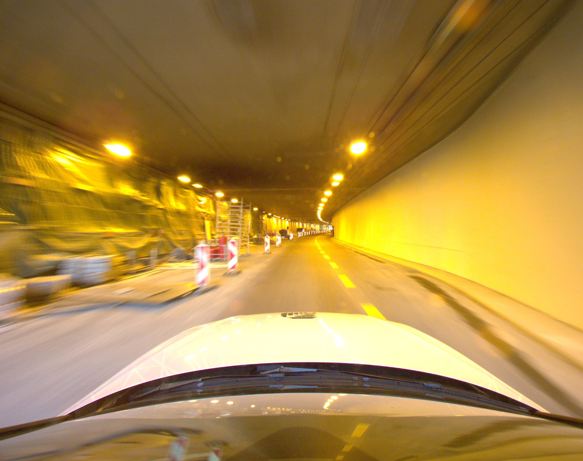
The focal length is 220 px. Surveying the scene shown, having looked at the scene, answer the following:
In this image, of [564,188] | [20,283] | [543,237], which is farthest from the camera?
[20,283]

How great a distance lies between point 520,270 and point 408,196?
6143 millimetres

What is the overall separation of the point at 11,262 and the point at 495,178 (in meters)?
11.1

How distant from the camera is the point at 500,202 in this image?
15.0ft

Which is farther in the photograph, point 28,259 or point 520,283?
point 28,259

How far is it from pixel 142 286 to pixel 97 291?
34.5 inches

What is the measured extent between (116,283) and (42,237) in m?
2.23

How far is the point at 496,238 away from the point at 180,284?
7656 millimetres

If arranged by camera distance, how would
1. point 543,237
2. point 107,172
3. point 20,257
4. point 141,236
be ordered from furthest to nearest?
point 141,236
point 107,172
point 20,257
point 543,237

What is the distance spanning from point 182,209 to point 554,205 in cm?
1412

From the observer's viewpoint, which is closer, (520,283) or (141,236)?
(520,283)

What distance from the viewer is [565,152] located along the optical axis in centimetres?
310

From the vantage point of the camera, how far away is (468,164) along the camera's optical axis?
5.90 metres

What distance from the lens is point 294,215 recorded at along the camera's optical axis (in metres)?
42.9

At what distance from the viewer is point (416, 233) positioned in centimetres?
918

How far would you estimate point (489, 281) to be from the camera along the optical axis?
5130 mm

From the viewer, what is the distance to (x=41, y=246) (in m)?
5.71

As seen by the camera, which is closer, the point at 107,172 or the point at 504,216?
the point at 504,216

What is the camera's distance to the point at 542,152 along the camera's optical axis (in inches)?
138

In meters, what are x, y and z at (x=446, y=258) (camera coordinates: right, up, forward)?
(4.98, -0.96, 7.20)

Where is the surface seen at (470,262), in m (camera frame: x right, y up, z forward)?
(4.78, -0.89, 5.96)

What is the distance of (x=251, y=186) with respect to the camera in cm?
1456

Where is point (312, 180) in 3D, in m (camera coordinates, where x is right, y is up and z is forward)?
(0.99, 2.87, 13.11)
